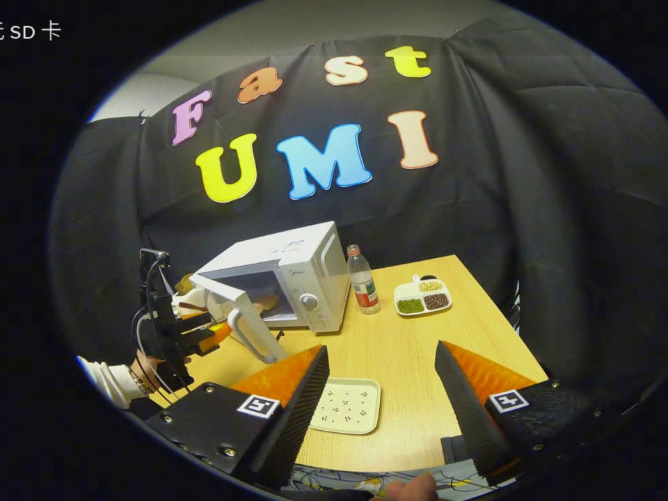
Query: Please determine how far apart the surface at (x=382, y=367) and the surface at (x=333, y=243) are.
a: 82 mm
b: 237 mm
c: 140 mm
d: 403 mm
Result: d
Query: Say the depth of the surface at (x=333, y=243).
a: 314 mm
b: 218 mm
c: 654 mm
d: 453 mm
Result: c
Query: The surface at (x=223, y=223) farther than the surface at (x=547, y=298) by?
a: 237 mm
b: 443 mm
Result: b
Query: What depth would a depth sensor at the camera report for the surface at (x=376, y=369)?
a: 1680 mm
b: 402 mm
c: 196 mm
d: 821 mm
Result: b
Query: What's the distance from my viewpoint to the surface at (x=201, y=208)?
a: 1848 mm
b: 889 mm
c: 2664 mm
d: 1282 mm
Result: b
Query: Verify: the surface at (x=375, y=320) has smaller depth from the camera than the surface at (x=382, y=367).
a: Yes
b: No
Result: b
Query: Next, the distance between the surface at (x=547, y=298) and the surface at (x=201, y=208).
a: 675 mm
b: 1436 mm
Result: b
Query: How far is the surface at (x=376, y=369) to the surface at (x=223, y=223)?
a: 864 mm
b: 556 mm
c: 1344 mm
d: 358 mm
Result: a
